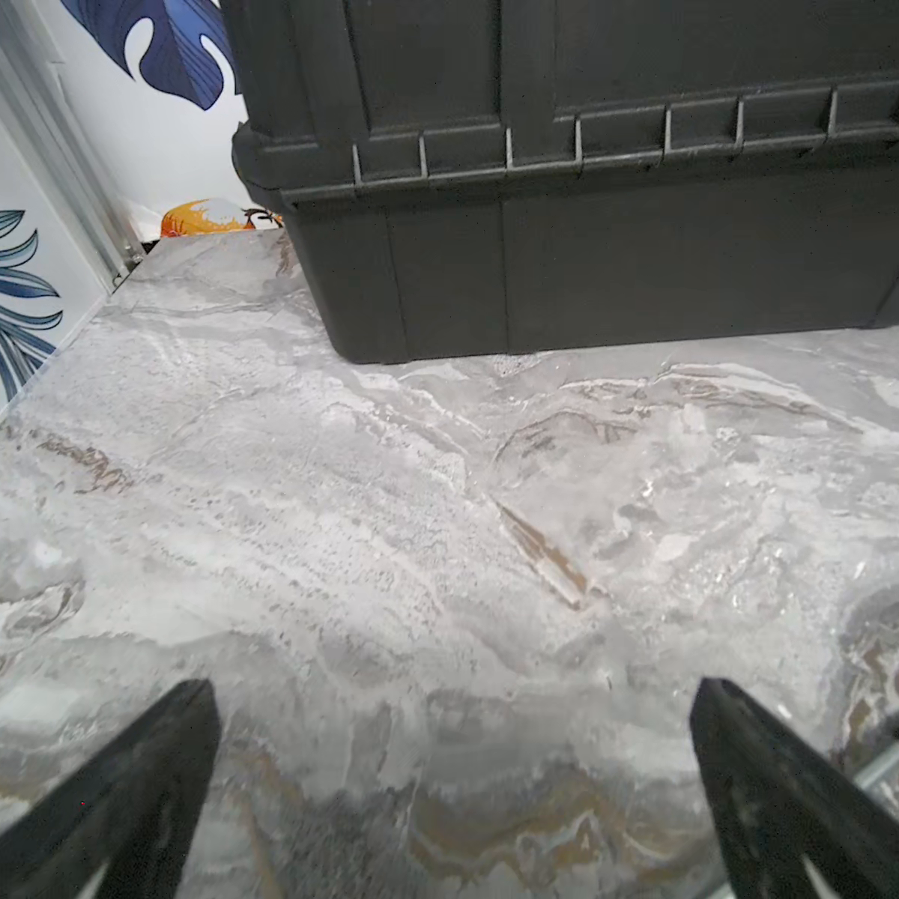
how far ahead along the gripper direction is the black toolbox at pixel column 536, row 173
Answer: 14 centimeters more.
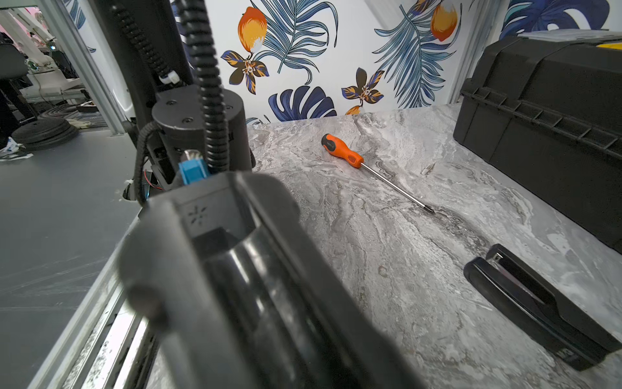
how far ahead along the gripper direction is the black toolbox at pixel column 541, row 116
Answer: 27 centimeters more.
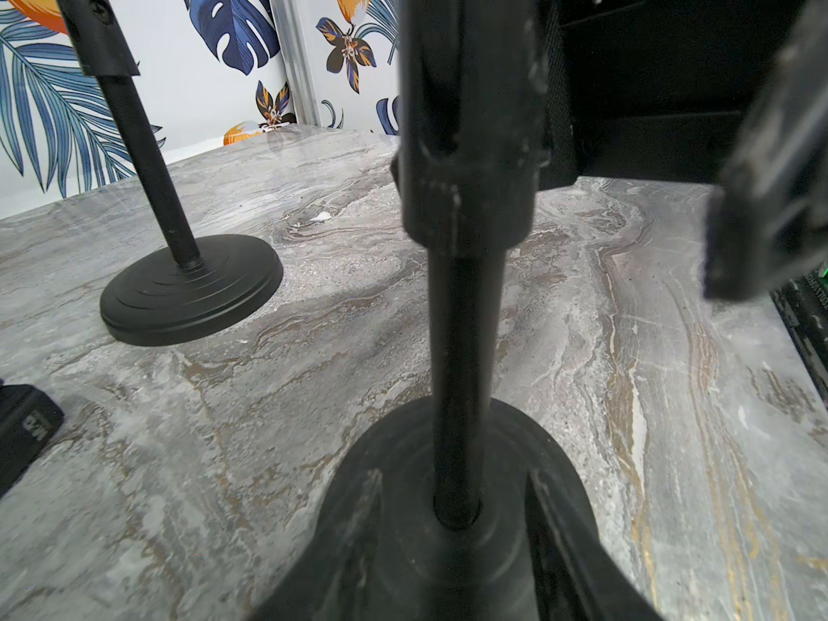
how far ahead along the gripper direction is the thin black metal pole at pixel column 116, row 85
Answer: 16 centimeters more.
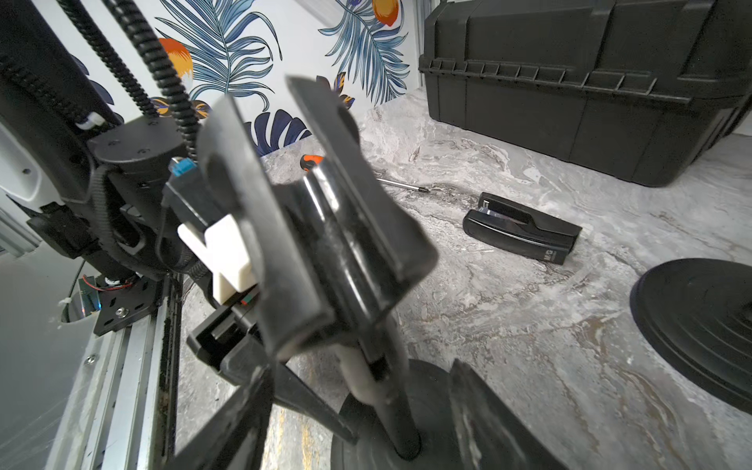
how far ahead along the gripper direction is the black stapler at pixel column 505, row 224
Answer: 19 centimeters more.
